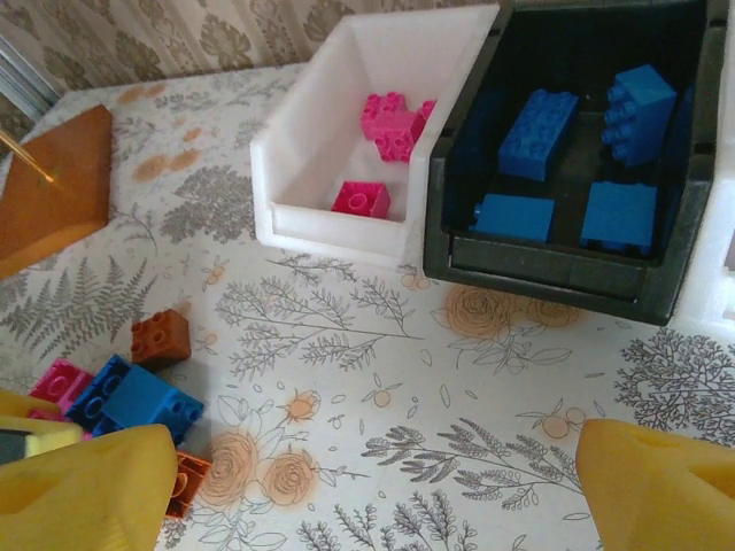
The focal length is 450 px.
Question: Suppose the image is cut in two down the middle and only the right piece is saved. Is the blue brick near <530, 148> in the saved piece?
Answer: Yes.

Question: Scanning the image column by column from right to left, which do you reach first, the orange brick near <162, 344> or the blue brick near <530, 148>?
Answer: The blue brick.

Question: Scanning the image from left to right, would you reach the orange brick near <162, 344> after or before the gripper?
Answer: Before.

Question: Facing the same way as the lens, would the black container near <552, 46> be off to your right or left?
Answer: Right.

